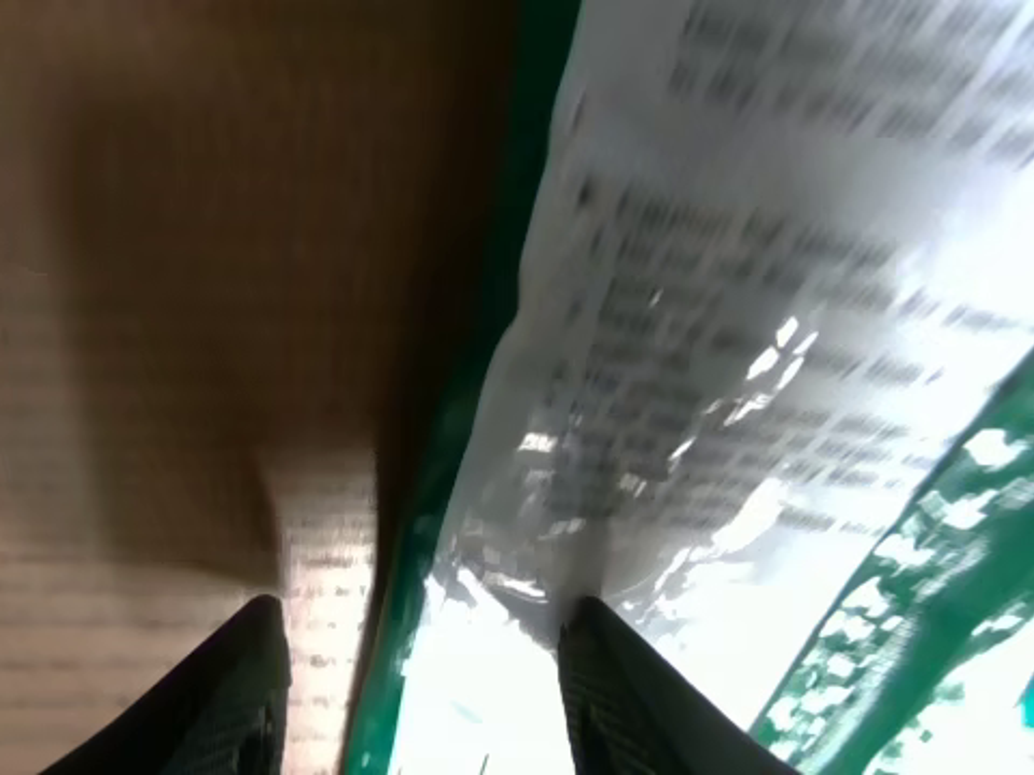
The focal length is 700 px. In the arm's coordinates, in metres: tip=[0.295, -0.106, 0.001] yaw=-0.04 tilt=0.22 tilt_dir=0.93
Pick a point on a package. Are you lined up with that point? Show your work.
Package: pixel (793, 246)
Going straight down, the gripper lands at: (401, 593)
Error right in the image ≈ 0.050 m
Error up in the image ≈ 0.052 m
Image right, in the arm's axes = (cos(yaw), sin(yaw)) = (cos(-0.04), sin(-0.04)) = (0.999, -0.040)
Image up, in the arm's axes = (-sin(yaw), cos(yaw)) = (0.040, 0.999)
Move = error right × image right + error up × image up = 0.050 × (0.999, -0.040) + 0.052 × (0.040, 0.999) = (0.052, 0.050) m
New position = tip + move = (0.295, -0.106) + (0.052, 0.050) = (0.347, -0.056) m
Length of the move = √(0.052² + 0.050²) = 0.072 m
Lined up (within 0.02 m)? 0.072 ≥ 0.02, so no
